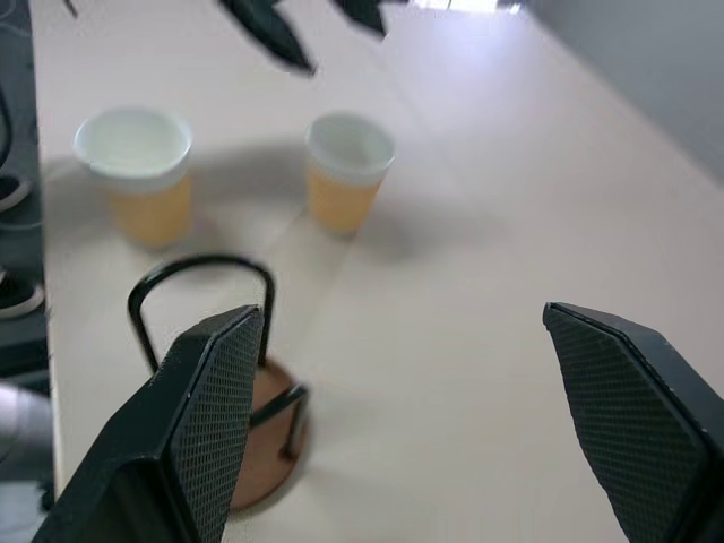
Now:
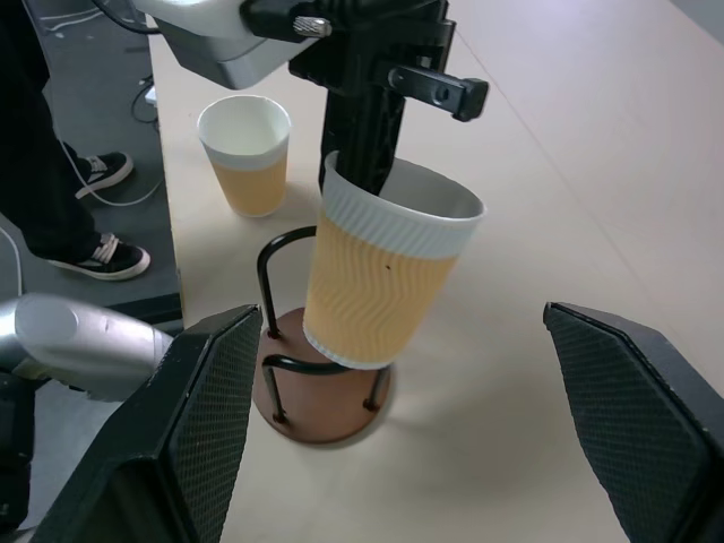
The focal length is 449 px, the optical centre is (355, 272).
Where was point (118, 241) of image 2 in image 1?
[5, 274]
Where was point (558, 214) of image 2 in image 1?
[478, 236]
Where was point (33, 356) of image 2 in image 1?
out of view
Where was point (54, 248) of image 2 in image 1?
out of view
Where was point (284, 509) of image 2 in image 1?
out of view
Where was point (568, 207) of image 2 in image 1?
[488, 229]
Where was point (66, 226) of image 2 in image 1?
out of view
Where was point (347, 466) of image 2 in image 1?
[263, 535]
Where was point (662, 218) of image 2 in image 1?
[574, 238]
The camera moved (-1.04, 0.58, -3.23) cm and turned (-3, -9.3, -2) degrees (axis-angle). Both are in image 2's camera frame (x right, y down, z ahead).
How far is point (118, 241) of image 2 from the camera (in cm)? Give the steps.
In image 1: (5, 274)
Lens distortion: small
Without the rotation = (5, 274) rotated by (3, 9.3, 2) degrees = (110, 242)
Shift in x = 110 − 118 = -8 px, too small to triangulate
Estimated depth ≈ 122.5 cm
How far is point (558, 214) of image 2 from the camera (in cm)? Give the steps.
In image 1: (478, 236)
Lens distortion: small
Without the rotation = (478, 236) rotated by (3, 9.3, 2) degrees = (563, 215)
Shift in x = 563 − 558 = 5 px, too small to triangulate
Estimated depth ≈ 45.1 cm
